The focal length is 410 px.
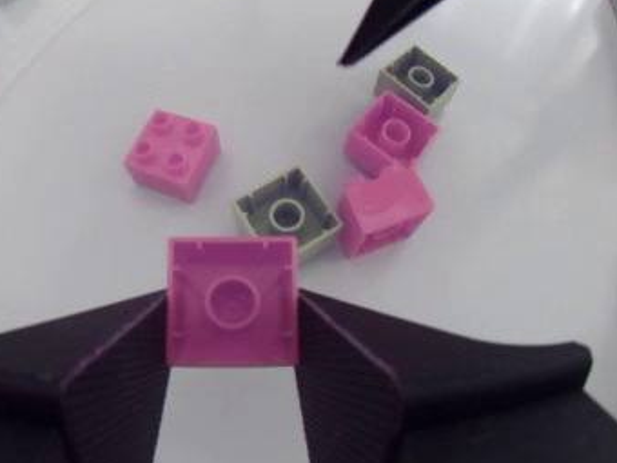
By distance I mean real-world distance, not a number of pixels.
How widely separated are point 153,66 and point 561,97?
0.257m

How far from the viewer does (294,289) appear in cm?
9.9

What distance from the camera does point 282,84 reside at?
0.675ft

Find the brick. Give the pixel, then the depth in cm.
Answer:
(233, 302), 9.7 cm

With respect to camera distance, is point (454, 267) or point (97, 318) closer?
point (97, 318)

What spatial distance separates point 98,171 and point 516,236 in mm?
207

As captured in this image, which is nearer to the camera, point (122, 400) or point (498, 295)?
point (122, 400)

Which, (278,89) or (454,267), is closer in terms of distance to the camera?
(454,267)

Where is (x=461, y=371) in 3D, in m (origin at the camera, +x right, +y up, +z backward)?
(0.020, -0.018, -0.049)

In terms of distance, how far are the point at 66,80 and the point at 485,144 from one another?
0.239m

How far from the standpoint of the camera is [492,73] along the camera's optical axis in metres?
0.224

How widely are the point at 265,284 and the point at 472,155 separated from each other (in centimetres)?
14.8

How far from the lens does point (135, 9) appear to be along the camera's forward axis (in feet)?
0.725

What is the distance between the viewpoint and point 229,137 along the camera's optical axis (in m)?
0.191

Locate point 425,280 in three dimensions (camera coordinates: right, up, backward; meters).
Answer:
(0.052, -0.022, -0.175)

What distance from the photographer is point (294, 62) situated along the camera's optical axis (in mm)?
212

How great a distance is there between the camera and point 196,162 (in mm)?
165

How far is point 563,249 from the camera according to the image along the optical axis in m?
0.186
